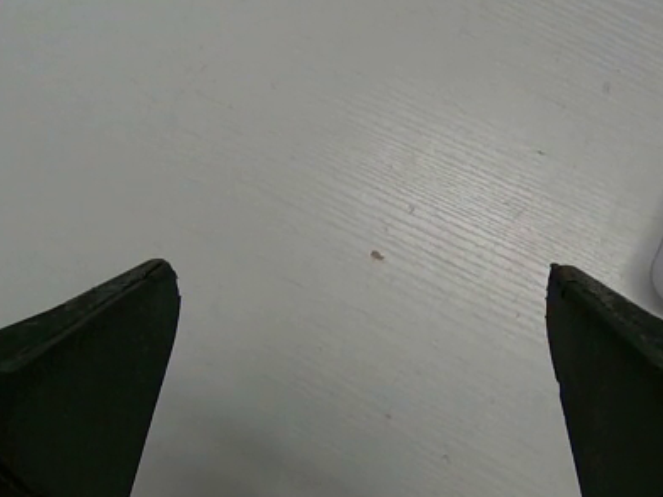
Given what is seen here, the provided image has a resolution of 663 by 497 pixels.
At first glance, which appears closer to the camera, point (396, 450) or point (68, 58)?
point (396, 450)

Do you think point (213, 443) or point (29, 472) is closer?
point (29, 472)

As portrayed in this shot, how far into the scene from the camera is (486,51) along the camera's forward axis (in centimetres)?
34.6

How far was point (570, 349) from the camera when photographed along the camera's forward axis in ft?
0.417

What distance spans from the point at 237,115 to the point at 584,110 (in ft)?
0.603

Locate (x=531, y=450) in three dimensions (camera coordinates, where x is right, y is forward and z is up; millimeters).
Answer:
(98, 324, -98)

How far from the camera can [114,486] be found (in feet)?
0.404

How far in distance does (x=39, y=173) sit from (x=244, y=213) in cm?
11.1

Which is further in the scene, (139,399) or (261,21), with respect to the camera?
(261,21)

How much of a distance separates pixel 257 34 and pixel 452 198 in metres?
0.138

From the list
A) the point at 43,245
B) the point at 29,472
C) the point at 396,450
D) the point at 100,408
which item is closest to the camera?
the point at 29,472

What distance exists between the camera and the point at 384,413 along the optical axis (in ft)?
1.087

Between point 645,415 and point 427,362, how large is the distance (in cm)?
24.3

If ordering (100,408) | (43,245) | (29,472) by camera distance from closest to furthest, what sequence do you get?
(29,472) → (100,408) → (43,245)

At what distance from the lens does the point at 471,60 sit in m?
0.346

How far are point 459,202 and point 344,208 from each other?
0.195 ft

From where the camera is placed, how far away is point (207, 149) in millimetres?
352

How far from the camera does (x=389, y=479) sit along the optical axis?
328 millimetres

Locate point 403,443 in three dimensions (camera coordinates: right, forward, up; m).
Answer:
(0.036, 0.329, -0.095)

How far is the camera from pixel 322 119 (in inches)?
13.74

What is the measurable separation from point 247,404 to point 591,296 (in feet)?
0.810

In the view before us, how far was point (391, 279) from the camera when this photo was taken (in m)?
0.337

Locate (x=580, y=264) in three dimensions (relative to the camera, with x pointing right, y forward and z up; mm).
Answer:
(127, 331, -8)
